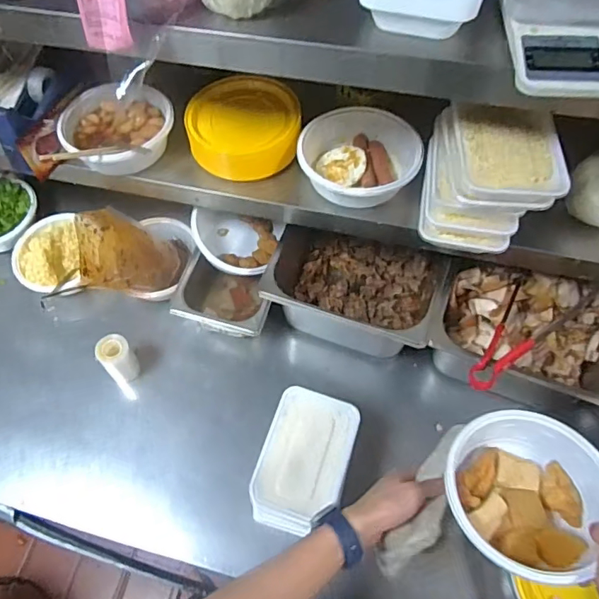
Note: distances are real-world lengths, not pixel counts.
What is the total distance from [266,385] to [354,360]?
0.518ft

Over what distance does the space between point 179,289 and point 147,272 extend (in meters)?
0.09

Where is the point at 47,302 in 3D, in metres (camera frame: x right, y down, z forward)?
(-0.479, 0.006, 0.928)

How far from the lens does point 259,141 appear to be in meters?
0.76

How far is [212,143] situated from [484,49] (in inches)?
14.93

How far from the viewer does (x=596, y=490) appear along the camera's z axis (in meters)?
0.56

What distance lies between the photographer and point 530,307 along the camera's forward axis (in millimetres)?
846

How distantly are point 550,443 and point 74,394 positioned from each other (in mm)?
726

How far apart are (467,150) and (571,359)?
42.3 centimetres

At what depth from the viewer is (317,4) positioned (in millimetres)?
594

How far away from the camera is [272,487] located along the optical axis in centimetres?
67.6

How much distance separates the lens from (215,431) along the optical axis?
0.83m

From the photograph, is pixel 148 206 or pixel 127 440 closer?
pixel 127 440

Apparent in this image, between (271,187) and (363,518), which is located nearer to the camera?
(363,518)

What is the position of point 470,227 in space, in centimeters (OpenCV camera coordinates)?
(21.7, -9.2, 67.0)

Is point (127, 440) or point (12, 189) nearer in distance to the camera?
point (127, 440)

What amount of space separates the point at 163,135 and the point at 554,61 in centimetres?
52.6

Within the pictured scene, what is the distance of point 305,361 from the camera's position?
3.000 ft

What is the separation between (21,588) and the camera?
129.9 cm

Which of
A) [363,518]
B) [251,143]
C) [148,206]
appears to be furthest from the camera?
[148,206]

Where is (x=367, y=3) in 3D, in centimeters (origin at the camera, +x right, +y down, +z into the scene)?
(6.6, -29.2, 51.3)

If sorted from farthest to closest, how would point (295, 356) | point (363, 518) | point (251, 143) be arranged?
point (295, 356), point (251, 143), point (363, 518)

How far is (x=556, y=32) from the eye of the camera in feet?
1.62
